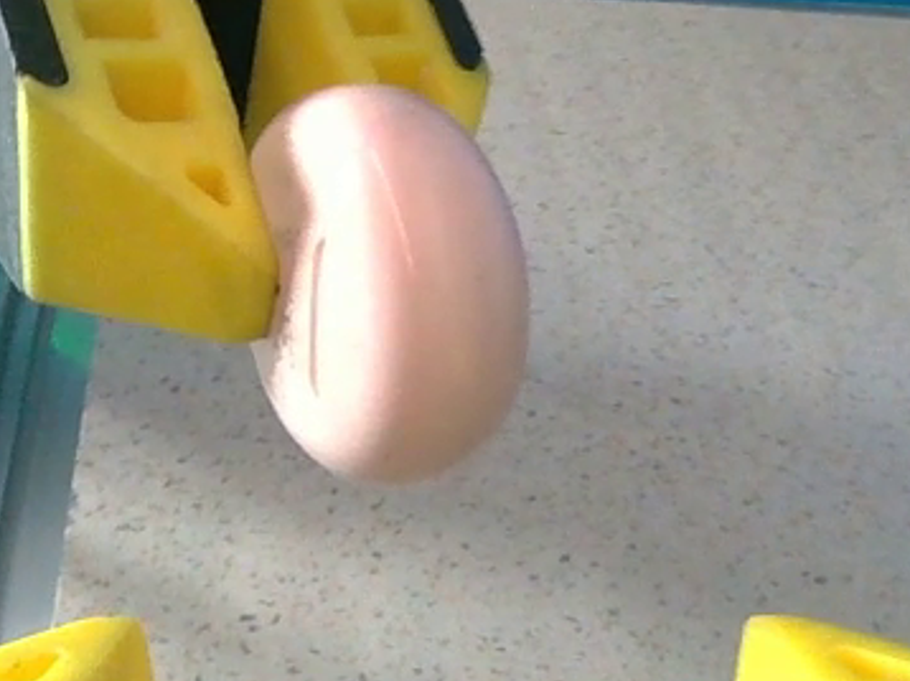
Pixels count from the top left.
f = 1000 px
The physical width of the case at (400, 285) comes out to 3 centimeters.
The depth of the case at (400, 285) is 10 centimeters.
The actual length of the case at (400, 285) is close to 4 centimeters.
